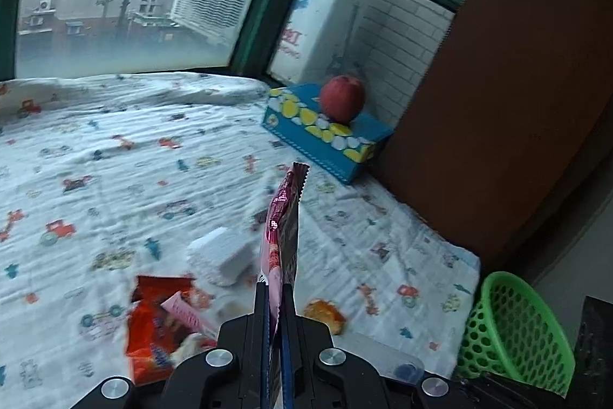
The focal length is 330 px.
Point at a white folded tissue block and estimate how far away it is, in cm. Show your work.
Location: (224, 256)
Edge pixels: (209, 232), (236, 282)
Size in pixels = sqrt((236 - 209)^2 + (282 - 232)^2) = 57 px
Real size ≈ 6.3 cm
Distance = focal length * real size / size in pixels = 330 * 6.3 / 57 = 36.5 cm
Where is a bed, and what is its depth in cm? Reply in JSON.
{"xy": [0, 194], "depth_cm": 32.0}
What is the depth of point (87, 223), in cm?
34.6
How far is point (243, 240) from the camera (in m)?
0.378
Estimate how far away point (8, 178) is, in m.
0.343
